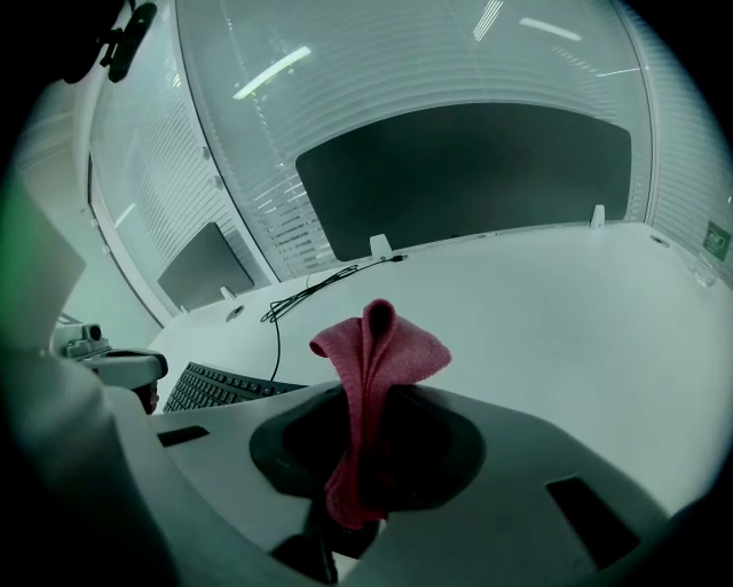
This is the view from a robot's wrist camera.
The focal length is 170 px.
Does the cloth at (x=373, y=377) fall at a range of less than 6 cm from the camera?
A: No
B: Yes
A: No

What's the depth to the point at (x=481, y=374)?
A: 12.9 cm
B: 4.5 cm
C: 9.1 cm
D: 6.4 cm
A: 12.9 cm

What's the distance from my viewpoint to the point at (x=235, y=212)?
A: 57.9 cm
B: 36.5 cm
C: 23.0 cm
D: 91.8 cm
B: 36.5 cm

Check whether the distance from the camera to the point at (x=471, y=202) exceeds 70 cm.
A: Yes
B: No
B: No

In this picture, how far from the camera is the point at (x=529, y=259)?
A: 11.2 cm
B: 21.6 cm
B: 21.6 cm

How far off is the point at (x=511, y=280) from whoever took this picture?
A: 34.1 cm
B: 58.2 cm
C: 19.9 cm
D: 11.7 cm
C: 19.9 cm

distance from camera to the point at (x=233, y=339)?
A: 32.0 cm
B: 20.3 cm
A: 32.0 cm

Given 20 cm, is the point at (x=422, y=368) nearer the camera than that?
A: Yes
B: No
A: Yes

